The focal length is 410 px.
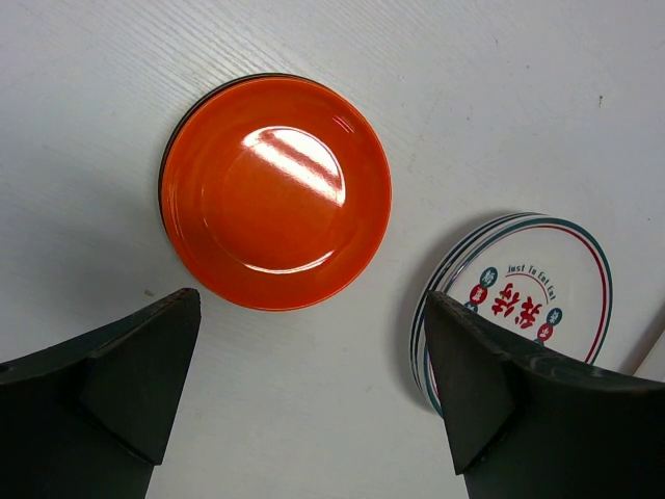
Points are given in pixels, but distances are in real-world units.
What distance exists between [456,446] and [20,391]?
0.103m

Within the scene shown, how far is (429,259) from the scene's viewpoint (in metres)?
0.341

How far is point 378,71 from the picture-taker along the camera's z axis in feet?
0.936

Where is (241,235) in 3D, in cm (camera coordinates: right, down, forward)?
(-5.6, -1.2, 27.5)

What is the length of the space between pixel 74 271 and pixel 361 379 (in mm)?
233

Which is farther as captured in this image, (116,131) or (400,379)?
(400,379)

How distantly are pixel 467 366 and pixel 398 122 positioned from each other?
234 mm

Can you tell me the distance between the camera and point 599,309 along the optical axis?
0.372 m

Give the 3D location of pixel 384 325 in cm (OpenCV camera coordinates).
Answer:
(5.1, 6.1, 34.3)

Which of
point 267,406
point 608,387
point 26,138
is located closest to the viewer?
point 608,387

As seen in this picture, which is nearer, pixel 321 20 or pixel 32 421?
pixel 32 421

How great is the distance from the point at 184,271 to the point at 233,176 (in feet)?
0.241

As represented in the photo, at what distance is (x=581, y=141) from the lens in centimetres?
36.1

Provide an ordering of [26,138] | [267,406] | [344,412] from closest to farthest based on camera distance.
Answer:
[26,138] → [267,406] → [344,412]

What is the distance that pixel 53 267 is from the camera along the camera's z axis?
0.251 meters

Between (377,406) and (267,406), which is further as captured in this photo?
(377,406)

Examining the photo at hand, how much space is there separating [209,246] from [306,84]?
120 mm

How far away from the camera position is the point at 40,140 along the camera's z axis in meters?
0.232

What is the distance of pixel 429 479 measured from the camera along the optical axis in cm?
41.0

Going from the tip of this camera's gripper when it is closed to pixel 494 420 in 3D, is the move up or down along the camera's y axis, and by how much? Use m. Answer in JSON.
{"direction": "down", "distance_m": 0.019}

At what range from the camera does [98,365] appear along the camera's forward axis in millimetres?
84

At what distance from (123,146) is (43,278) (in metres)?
0.096

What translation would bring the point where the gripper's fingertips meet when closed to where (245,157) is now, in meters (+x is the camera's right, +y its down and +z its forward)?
(-0.046, -0.079, 0.114)

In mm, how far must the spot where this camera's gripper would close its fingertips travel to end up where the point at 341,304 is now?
177

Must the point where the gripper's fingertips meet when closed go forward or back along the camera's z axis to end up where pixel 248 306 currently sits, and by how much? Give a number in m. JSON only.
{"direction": "forward", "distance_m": 0.125}

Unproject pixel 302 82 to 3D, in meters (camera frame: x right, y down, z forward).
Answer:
(-0.013, -0.104, 0.249)

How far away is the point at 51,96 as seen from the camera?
0.228 m
